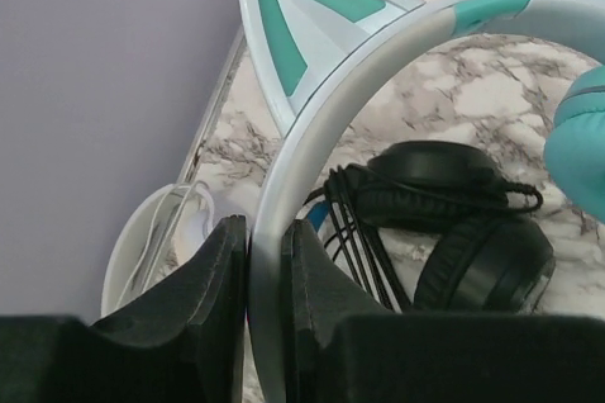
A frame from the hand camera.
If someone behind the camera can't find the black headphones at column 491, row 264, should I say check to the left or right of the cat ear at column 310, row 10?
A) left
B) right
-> B) right
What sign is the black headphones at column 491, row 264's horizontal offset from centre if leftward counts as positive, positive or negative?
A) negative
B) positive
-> A) negative
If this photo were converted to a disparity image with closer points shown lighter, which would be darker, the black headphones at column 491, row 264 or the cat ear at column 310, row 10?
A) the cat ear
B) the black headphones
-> B) the black headphones
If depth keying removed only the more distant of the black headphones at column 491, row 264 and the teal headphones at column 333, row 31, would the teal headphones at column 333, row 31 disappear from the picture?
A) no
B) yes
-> A) no
